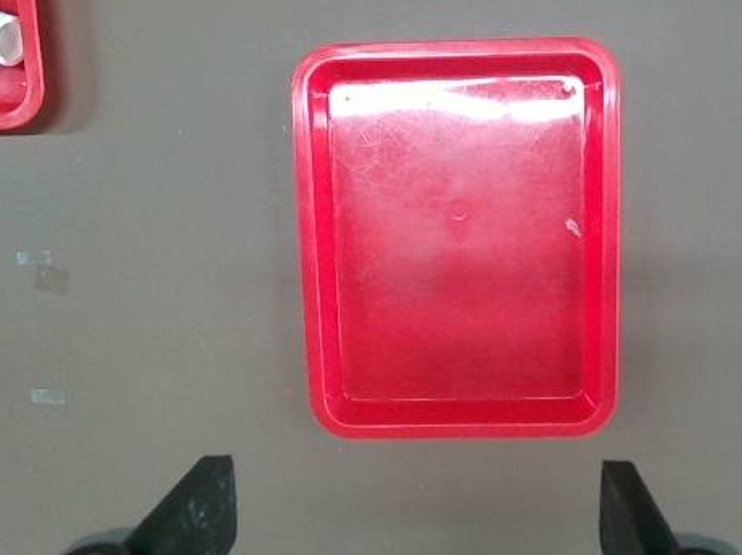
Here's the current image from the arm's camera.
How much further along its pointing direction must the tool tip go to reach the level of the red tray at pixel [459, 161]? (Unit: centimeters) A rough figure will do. 38
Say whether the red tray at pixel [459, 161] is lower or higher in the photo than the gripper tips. higher
